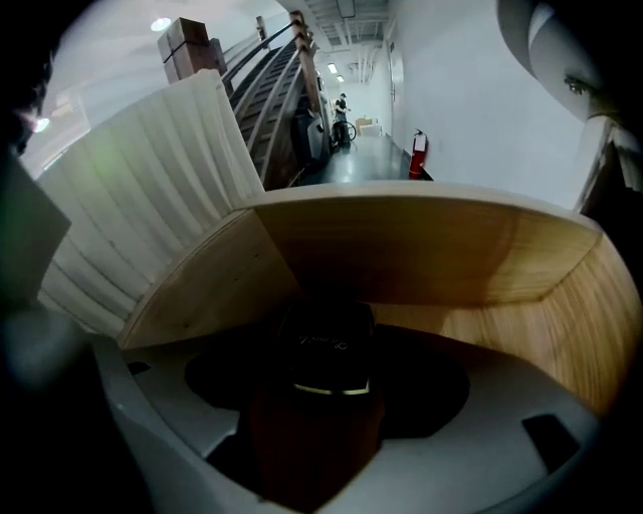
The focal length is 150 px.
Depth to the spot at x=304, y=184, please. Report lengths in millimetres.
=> Somewhere near 1597 millimetres.
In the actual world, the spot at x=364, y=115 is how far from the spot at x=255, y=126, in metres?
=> It comes to 3.889 metres.
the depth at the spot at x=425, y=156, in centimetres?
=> I'd say 114.7 centimetres.
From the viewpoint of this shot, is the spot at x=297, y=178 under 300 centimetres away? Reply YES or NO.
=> YES
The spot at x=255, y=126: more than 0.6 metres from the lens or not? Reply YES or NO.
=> YES
